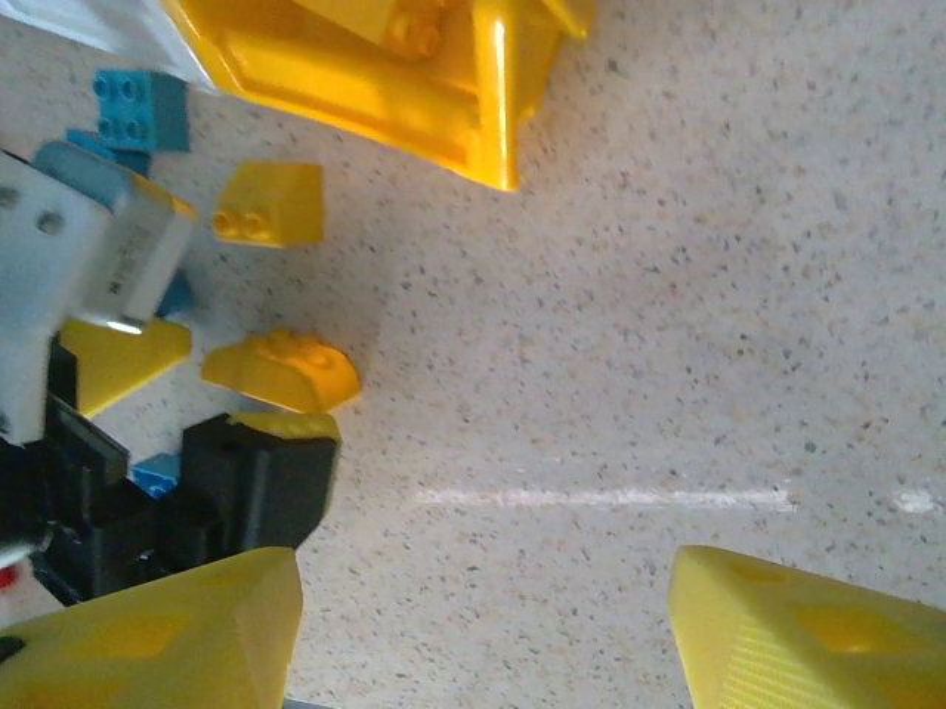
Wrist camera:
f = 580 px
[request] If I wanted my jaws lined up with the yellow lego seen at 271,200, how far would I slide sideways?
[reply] Around 3.2 inches to the left.
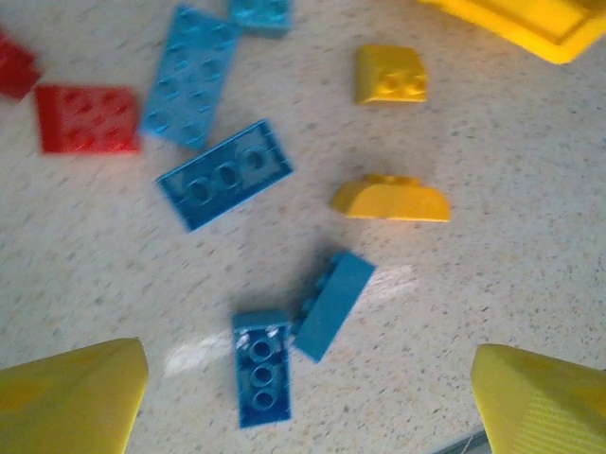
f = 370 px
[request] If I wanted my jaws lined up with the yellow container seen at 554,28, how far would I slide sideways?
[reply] Around 5.2 inches to the right.
